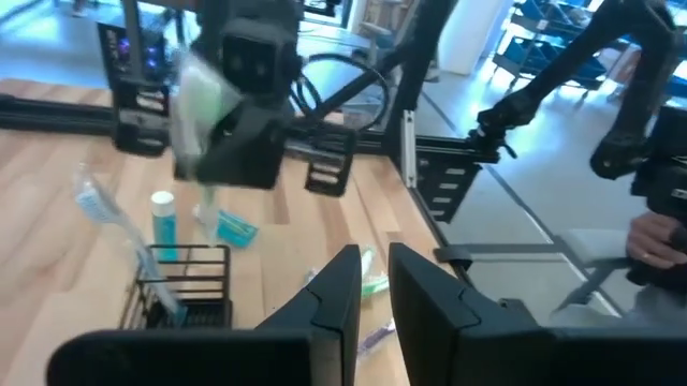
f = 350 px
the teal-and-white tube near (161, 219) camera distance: 380 mm
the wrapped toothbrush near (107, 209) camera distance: 232 mm
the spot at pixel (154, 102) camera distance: 258 mm
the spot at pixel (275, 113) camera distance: 246 mm
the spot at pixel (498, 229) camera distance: 1984 mm
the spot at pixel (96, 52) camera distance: 2581 mm
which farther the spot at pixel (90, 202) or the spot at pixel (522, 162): the spot at pixel (522, 162)
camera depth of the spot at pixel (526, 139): 3196 mm
